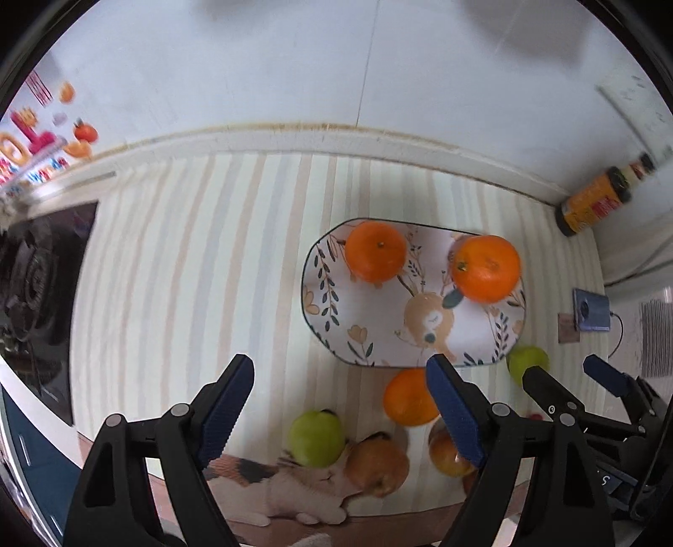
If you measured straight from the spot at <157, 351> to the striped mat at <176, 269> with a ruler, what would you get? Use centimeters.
That's roughly 11.0 centimeters.
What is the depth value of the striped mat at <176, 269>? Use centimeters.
29.0 centimeters from the camera.
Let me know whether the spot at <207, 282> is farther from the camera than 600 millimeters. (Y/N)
N
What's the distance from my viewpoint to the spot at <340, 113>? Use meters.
About 0.275 meters from the camera.
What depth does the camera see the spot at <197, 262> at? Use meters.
About 0.295 meters.
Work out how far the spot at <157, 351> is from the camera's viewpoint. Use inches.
Roughly 10.2 inches from the viewpoint.
